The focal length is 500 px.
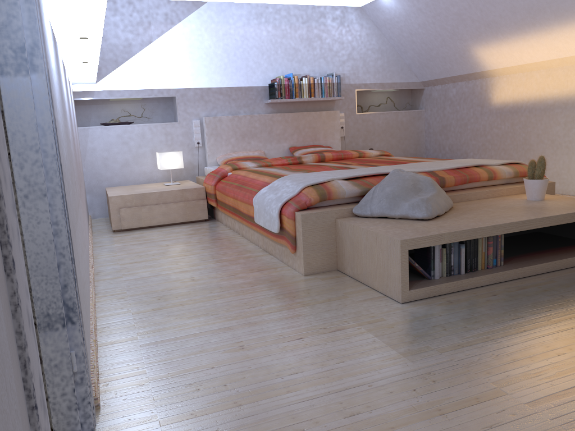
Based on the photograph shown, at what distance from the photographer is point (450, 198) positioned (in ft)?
10.3

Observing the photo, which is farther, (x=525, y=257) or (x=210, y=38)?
(x=210, y=38)

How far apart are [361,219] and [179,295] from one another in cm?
107

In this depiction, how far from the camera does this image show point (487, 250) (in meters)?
2.57

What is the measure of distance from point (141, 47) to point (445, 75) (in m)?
3.50

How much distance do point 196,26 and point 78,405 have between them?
4688mm

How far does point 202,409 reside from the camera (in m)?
1.53

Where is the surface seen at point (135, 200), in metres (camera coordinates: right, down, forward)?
(-1.36, -0.13, 4.45)

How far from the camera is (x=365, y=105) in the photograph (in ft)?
21.5

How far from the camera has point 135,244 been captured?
12.8 ft

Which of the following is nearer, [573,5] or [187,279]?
[187,279]

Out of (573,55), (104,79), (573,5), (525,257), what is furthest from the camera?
(104,79)

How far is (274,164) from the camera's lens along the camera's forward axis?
15.4 ft

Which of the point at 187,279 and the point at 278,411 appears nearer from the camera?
the point at 278,411

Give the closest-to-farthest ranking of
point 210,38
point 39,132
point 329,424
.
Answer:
1. point 39,132
2. point 329,424
3. point 210,38

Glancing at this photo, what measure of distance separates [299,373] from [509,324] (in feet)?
3.00

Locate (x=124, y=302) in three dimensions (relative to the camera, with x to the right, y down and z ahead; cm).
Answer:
(-84, 45, 256)

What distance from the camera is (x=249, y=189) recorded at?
12.0 ft

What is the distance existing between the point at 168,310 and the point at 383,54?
4.86 metres

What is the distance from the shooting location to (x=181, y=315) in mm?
2323

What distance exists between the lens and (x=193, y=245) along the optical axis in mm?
3743

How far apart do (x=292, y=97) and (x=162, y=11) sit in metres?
1.63

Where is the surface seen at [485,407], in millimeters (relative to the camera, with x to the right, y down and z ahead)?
(580, 562, 1459)
